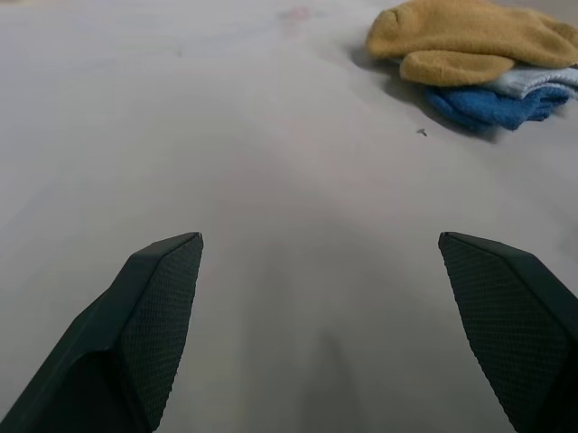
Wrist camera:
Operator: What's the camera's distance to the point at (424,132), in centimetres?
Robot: Approx. 24.0 centimetres
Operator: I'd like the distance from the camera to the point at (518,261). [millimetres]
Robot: Approx. 73 millimetres
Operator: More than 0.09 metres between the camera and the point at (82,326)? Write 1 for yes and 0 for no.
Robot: 0
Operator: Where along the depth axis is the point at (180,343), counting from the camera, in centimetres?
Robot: Approx. 8.2 centimetres
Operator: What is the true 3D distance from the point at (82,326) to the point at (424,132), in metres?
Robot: Approx. 0.235 metres
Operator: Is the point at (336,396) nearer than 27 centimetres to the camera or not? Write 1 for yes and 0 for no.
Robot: 1
